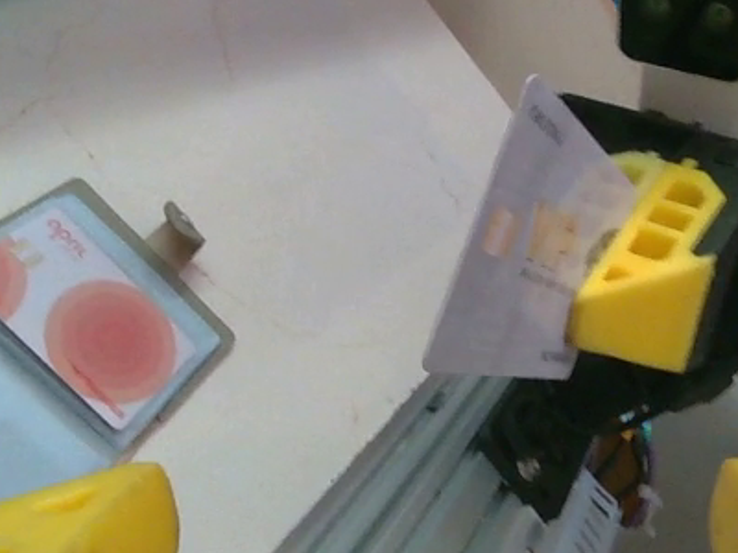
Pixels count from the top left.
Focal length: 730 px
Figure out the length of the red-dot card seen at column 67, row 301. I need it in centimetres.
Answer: 9
